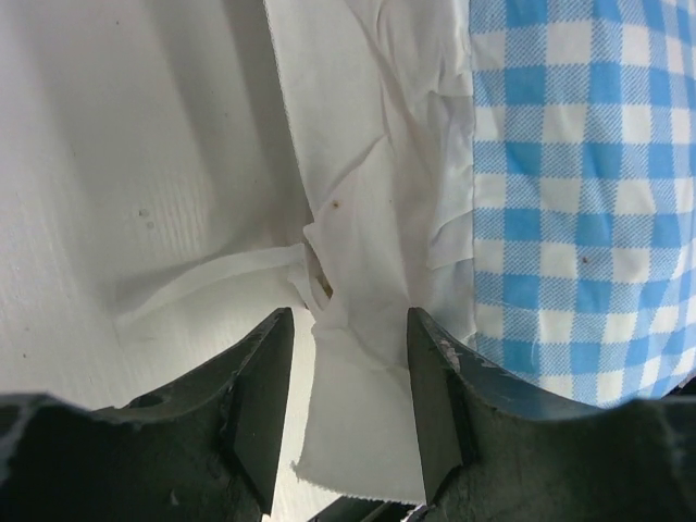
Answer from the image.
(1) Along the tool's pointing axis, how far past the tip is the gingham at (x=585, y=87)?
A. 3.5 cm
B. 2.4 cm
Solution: B.
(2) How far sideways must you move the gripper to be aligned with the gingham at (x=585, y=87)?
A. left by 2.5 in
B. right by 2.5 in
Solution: B.
